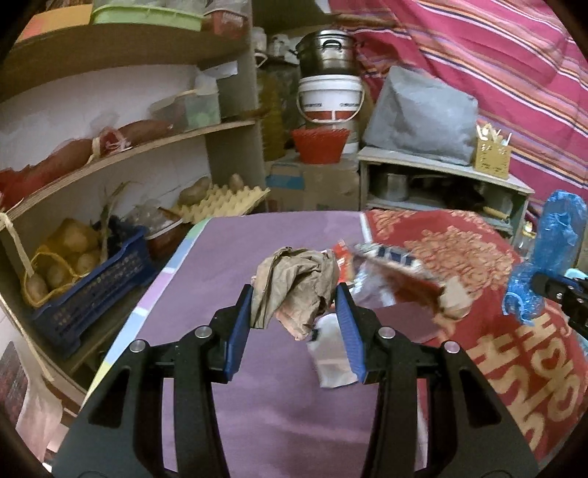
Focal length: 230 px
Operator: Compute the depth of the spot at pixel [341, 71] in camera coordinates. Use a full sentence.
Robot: The z-distance from the camera to the spot at pixel [341, 71] is 77.5 centimeters.
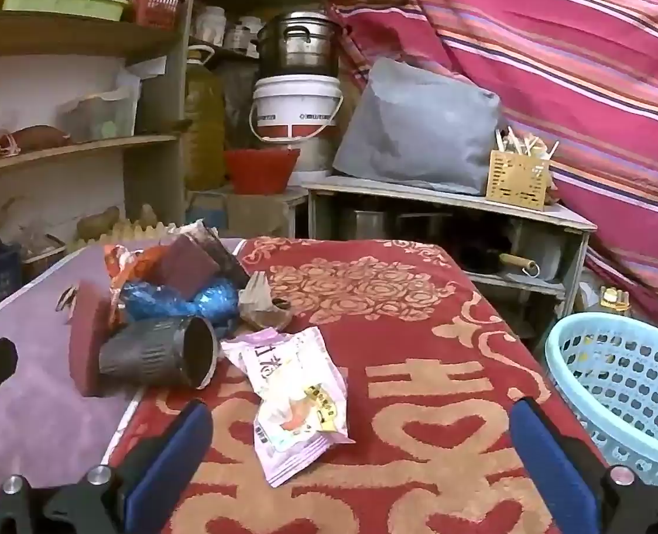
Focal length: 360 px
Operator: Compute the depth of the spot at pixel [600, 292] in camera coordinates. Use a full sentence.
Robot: The z-distance from the camera to the spot at pixel [600, 292] is 105.9 centimeters.
